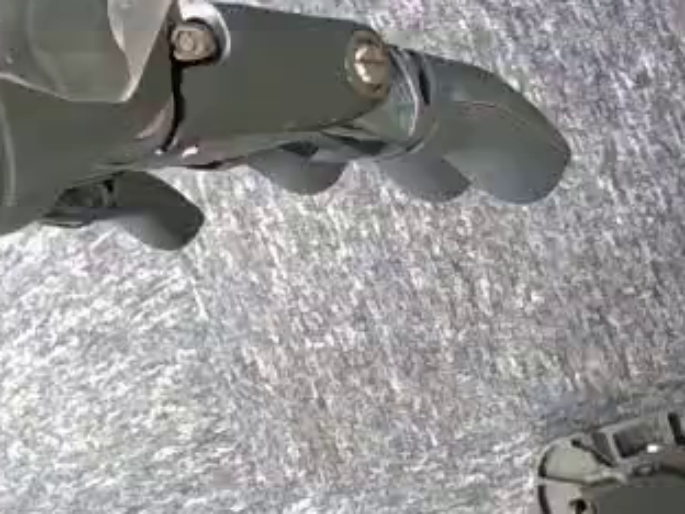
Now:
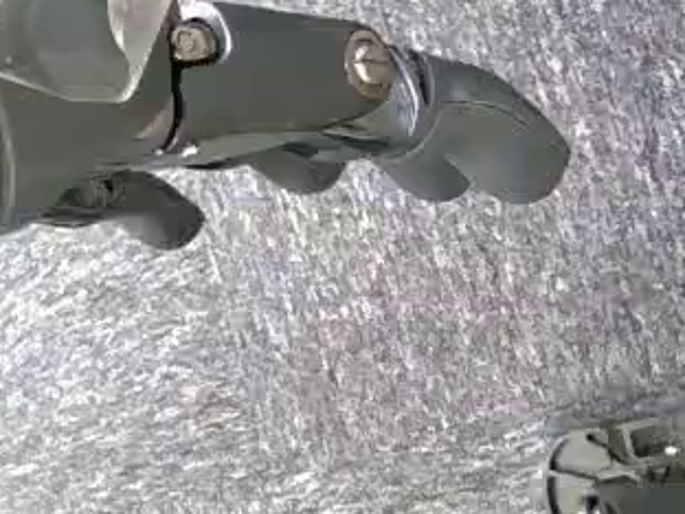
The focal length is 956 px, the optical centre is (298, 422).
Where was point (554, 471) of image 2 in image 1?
[543, 479]
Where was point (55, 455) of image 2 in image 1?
[58, 503]
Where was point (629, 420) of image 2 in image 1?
[611, 423]
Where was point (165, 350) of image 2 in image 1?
[159, 390]
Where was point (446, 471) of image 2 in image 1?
[439, 487]
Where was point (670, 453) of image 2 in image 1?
[653, 451]
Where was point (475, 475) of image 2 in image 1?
[468, 489]
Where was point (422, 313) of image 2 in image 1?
[404, 334]
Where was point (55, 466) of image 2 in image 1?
out of view
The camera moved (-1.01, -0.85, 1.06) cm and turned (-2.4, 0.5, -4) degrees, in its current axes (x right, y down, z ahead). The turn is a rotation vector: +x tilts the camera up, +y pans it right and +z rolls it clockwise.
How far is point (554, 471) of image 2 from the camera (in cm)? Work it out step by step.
Same point in image 1: (543, 479)
Lens distortion: small
Without the rotation = (543, 479) rotated by (2.4, -0.5, 4) degrees = (531, 455)
Disparity in x = 531 - 554 = -23 px
Pixels from centre = 531 - 298 = 233 px
Depth = (focal length · move right - pixels from centre · move ahead) / disparity = (956 · (-1.01) - 233 · 1.06) / (-23) = (-965.56 - 246.98) / (-23) = -1212.54 / (-23) = 52.7 cm
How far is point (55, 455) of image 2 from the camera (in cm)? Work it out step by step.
Same point in image 1: (58, 503)
Lens distortion: small
Without the rotation = (58, 503) rotated by (2.4, -0.5, 4) degrees = (46, 446)
Disparity in x = 46 - 55 = -9 px, too small to triangulate
Estimated depth ≈ 79.2 cm
